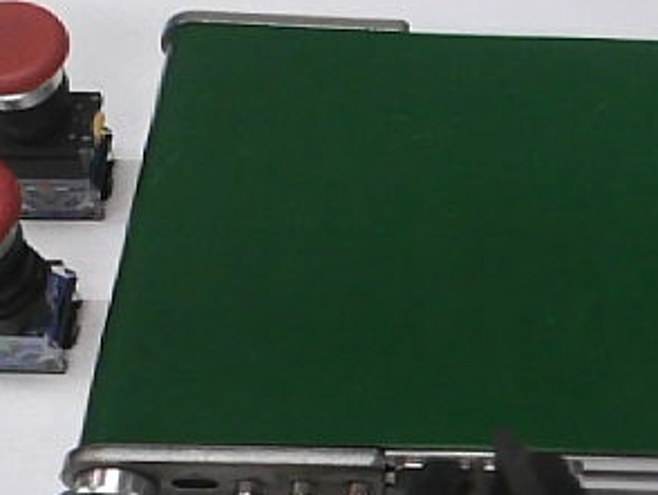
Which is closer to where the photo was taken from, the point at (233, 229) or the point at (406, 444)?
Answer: The point at (233, 229) and the point at (406, 444) differ in depth, and the closer of them is the point at (406, 444).
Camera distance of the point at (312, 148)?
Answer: By my estimate, the point at (312, 148) is 34.0cm from the camera.
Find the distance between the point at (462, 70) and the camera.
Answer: The range from the camera to the point at (462, 70) is 35.4cm.
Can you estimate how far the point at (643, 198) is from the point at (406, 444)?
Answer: Between the point at (406, 444) and the point at (643, 198), the distance is 10.7cm.
